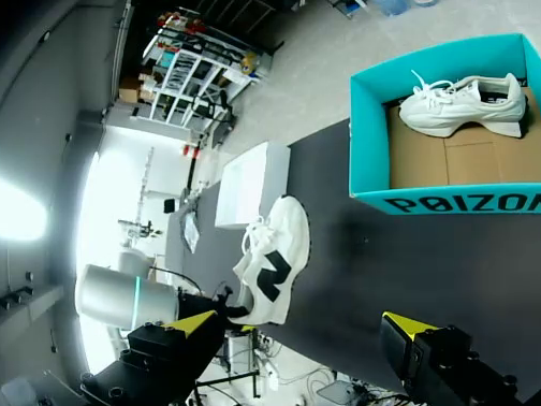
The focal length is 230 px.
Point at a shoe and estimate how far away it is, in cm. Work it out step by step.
Position in the image: (276, 243)
Endpoints: (251, 324), (292, 196)
Size in the image = √((292 − 251)² + (324 − 196)²) = 134 px
Actual size ≈ 28.7 cm
Depth = focal length × actual size ÷ size in the image = 230 × 28.7 ÷ 134 = 49.3 cm
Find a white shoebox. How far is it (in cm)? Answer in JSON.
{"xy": [254, 178], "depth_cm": 92.8}
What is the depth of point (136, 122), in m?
3.47
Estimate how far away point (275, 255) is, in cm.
45.0
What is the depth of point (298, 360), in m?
1.70
